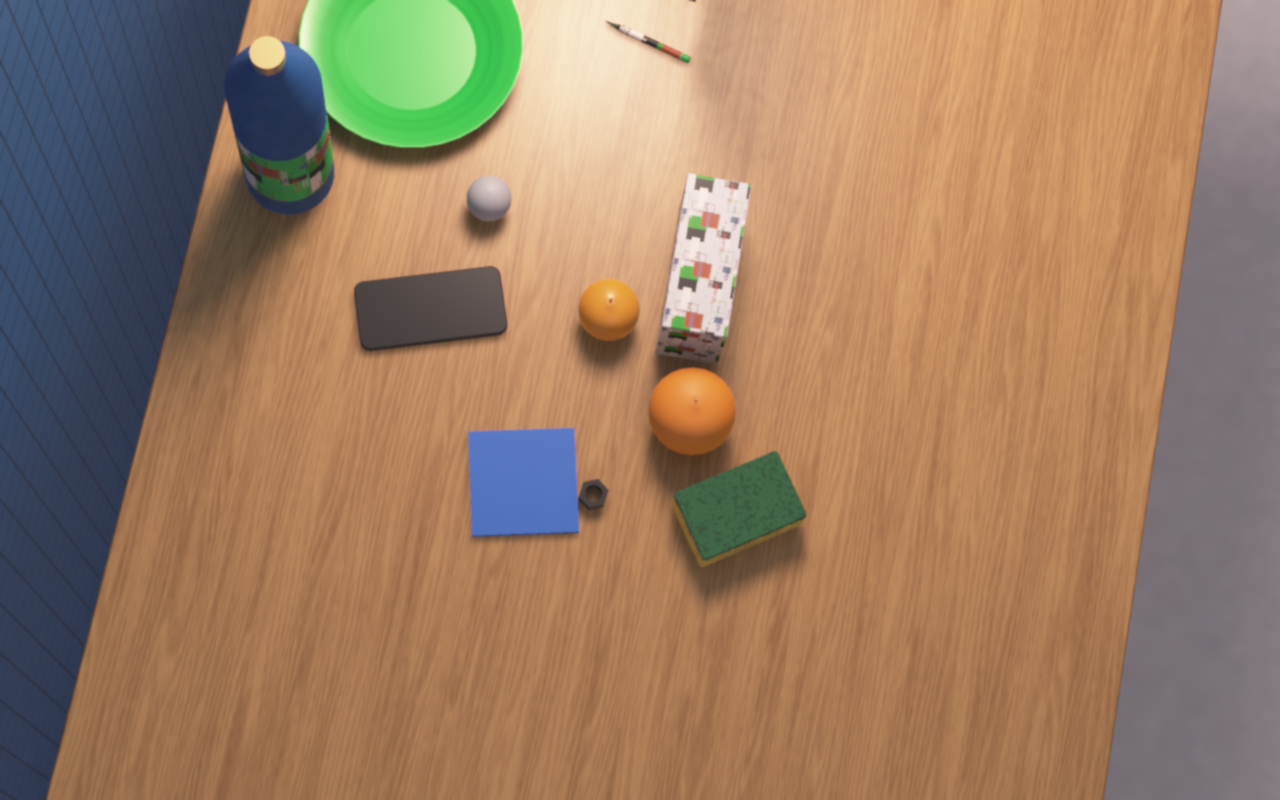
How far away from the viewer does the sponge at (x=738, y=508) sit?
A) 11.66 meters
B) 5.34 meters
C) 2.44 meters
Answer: C
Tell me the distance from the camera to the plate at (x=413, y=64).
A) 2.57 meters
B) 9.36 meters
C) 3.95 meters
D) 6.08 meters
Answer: A
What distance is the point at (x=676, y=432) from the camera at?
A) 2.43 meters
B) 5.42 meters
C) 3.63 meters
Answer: A
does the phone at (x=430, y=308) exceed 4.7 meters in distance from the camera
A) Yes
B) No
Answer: B
